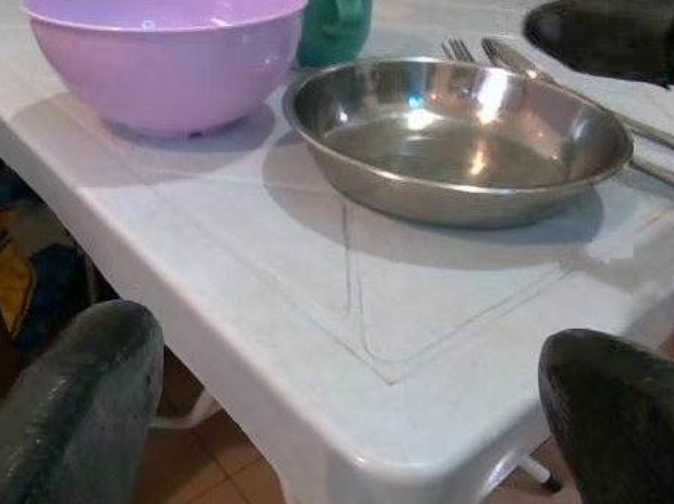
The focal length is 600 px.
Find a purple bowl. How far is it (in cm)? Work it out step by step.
Pixel: (174, 53)
Edge pixels: (43, 52), (294, 52)
Size in the image = 294 - 43 = 251 px
True size ≈ 12.0 cm
Depth = focal length · true size / size in the image = 600 · 12.0 / 251 = 28.7 cm
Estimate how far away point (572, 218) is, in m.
0.27
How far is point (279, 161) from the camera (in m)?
0.30
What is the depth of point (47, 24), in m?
0.27
